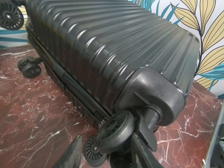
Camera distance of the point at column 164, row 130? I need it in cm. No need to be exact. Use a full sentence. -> The estimated depth of the point at column 164, row 130 from the camera is 33 cm.
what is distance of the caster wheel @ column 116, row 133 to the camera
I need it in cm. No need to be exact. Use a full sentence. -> The distance between the camera and the caster wheel @ column 116, row 133 comes out to 9 cm.
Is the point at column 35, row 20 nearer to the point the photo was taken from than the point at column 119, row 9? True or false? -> true
